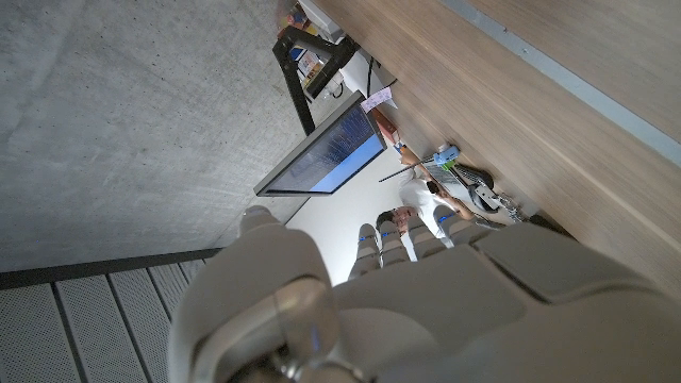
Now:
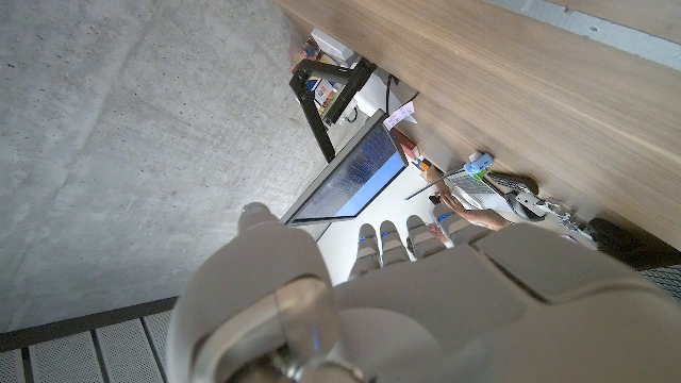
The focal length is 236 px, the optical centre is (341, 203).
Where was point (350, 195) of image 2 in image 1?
[327, 171]
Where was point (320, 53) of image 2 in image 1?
[307, 22]
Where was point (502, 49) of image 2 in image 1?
[461, 53]
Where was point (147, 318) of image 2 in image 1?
[112, 276]
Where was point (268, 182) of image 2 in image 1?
[247, 149]
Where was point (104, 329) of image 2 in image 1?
[67, 282]
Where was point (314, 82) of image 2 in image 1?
[299, 51]
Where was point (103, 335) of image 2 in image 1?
[65, 289]
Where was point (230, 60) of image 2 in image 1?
[210, 13]
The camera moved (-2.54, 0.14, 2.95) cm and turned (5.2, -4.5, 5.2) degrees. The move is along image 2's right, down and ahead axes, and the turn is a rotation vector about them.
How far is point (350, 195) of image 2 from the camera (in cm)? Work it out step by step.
Match in image 1: (327, 171)
Lens distortion: small
With the camera's turn undone = (327, 171) rotated by (-5.2, 4.5, -5.2) degrees = (344, 193)
Shift in x = 344 - 350 = -6 px, too small to triangulate
Estimated depth ~ 82.6 cm
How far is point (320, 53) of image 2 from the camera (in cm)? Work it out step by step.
Match in image 1: (307, 22)
Lens distortion: small, but non-square pixels can throw off triangulation
Estimated depth ~ 93.1 cm
